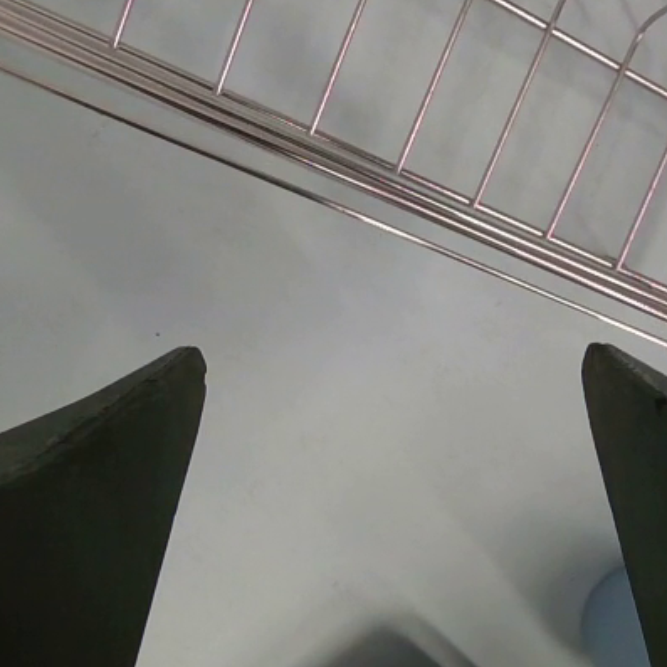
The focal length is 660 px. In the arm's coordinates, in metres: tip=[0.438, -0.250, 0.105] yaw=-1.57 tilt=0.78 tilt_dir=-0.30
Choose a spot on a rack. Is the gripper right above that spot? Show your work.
Rack: pixel (652, 261)
Going straight down, the gripper lands at: (325, 296)
Offset right in the picture ≈ 0.137 m
Offset up in the picture ≈ 0.007 m
Picture right, in the arm's axes = (cos(yaw), sin(yaw)) = (cos(-1.57), sin(-1.57)) = (0.001, -1.000)
Picture up, in the arm's axes = (-sin(yaw), cos(yaw)) = (1.000, 0.001)
Move = offset right × picture right + offset up × picture up = 0.137 × (0.001, -1.000) + 0.007 × (1.000, 0.001) = (0.007, -0.137) m
New position = tip + move = (0.438, -0.250) + (0.007, -0.137) = (0.445, -0.387) m
Distance to move = √(0.007² + (-0.137)²) = 0.137 m
Lined up (within 0.02 m)? 0.137 ≥ 0.02, so no
